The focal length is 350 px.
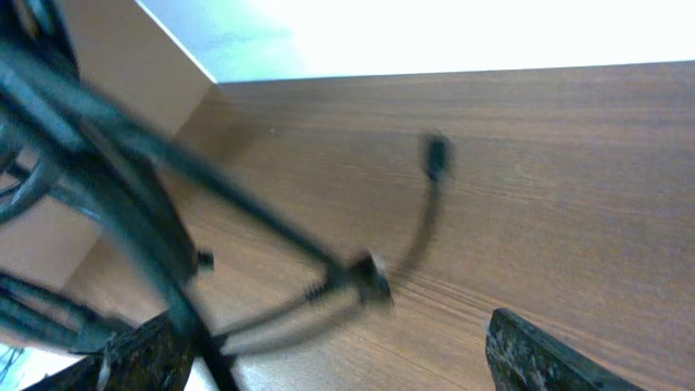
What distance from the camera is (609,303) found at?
0.361 m

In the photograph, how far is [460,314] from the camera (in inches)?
16.51

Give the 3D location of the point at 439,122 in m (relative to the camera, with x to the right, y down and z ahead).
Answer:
(0.159, -0.122, 0.592)

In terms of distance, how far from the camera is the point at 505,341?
84mm

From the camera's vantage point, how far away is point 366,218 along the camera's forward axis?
55.4 centimetres

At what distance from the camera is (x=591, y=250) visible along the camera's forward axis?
15.50 inches

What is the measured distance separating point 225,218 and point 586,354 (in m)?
0.610

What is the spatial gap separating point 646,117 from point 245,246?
626 millimetres

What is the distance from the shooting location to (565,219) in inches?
16.67

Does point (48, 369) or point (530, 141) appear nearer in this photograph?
point (530, 141)

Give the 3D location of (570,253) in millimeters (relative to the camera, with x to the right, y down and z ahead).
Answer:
(260, 67, 402)

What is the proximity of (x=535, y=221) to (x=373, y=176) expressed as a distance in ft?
0.835

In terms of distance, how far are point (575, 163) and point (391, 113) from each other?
0.312 meters

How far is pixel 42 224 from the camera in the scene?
0.802m

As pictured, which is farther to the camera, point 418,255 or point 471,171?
point 471,171

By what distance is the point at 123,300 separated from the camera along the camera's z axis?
27.96 inches

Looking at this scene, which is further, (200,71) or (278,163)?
(200,71)

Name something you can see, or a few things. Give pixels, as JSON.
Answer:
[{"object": "small connector", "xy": [369, 277]}]
